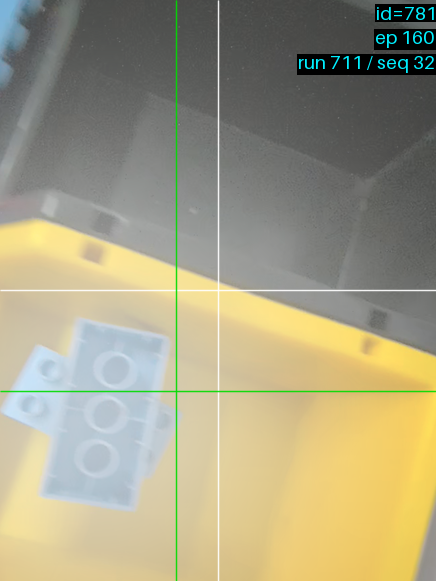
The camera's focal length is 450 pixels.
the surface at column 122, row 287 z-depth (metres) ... 0.142
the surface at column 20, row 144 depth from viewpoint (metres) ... 0.178
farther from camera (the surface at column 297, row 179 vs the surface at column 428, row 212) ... surface at column 297, row 179
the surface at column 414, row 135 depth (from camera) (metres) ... 0.239
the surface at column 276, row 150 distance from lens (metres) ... 0.259
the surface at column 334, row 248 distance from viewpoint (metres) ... 0.256
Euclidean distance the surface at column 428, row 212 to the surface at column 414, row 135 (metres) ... 0.042
